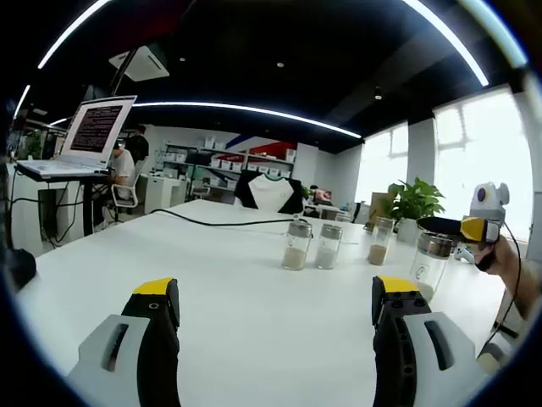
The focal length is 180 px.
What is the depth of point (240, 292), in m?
0.22
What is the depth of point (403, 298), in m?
0.07
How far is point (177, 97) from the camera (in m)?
3.14
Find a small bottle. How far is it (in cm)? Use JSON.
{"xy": [300, 231], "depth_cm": 31.7}
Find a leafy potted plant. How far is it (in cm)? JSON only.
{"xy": [412, 203], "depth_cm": 74.8}
